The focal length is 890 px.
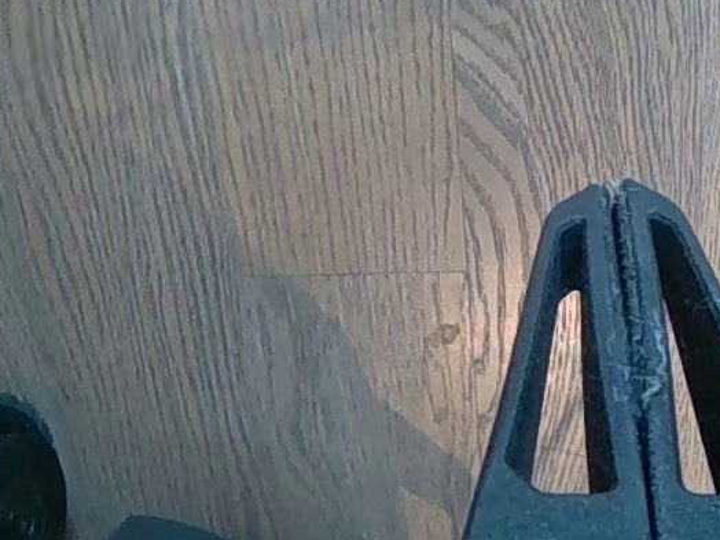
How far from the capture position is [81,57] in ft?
1.567

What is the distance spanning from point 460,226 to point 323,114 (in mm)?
91

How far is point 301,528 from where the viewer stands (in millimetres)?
584

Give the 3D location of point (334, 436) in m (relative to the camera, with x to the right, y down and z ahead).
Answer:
(-0.013, 0.100, 0.549)

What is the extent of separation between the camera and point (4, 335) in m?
0.562

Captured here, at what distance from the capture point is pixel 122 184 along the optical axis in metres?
0.504

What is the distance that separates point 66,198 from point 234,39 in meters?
0.133

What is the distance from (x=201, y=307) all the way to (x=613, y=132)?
251 millimetres

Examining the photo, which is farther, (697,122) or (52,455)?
(52,455)

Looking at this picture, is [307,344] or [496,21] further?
[307,344]

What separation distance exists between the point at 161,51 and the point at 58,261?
14.0cm

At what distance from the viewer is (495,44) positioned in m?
0.430

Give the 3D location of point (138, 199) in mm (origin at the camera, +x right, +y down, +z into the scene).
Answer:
(-115, -38, 507)

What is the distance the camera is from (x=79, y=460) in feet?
1.946

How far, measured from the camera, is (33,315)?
55.2 cm

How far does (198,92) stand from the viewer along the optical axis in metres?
0.473

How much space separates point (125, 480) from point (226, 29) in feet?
0.968

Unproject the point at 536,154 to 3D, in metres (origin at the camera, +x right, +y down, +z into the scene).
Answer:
(0.091, -0.060, 0.448)

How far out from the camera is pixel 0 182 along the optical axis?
0.518 m

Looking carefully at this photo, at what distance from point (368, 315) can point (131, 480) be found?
0.197 meters
